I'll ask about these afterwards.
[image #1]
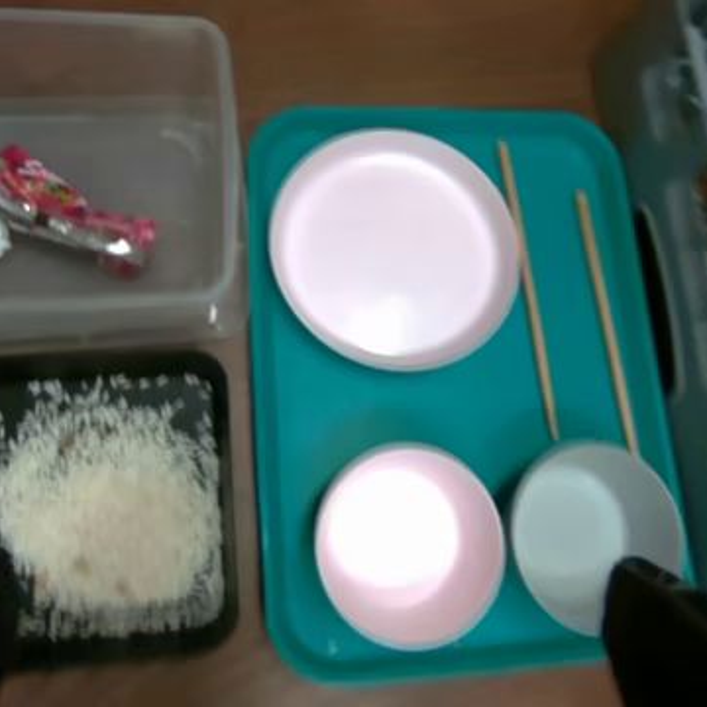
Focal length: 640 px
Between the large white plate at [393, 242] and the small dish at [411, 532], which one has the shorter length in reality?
the small dish
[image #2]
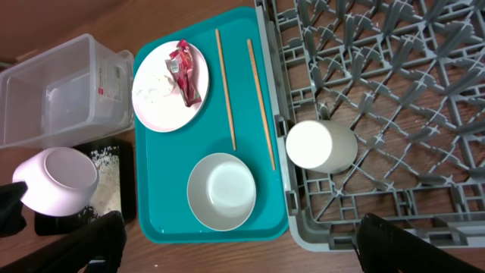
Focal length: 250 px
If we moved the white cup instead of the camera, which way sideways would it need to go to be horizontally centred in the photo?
left
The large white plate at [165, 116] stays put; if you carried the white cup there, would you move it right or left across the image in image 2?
left
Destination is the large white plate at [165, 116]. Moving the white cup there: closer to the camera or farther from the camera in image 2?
farther
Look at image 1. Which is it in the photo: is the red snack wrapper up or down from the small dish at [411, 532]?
up
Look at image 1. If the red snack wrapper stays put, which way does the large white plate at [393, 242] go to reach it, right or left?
left
